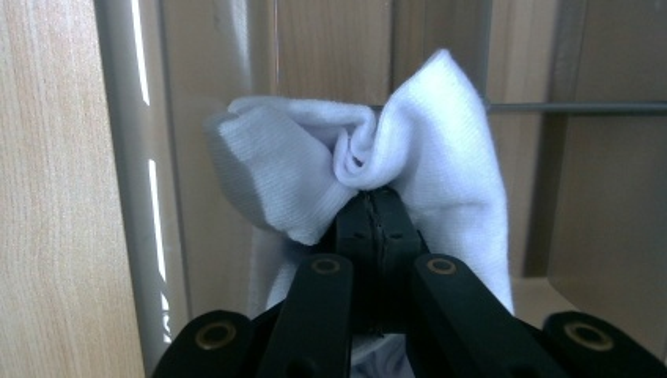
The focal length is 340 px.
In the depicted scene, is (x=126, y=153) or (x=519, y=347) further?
(x=126, y=153)

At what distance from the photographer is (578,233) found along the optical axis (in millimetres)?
128

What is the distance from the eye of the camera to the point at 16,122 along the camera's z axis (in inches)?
4.93

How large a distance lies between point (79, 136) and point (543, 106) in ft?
0.55

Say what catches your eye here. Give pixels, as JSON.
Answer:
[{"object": "cloth", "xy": [370, 158]}]

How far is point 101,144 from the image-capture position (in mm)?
128

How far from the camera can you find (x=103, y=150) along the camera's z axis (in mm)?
128

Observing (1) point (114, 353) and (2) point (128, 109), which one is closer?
(2) point (128, 109)

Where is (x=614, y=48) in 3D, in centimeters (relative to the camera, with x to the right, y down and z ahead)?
(9.4, -4.7, 11.3)

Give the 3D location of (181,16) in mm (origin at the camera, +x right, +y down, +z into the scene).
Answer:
(-53, -60, 118)

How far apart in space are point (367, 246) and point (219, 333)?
0.03 meters

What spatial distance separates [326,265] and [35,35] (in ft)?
0.44

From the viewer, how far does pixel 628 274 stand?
0.11 m

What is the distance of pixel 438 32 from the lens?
124mm

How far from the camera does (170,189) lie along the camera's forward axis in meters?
0.13

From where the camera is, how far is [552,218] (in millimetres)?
139

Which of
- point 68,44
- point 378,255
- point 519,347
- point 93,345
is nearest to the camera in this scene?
point 519,347

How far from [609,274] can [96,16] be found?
19.7 cm
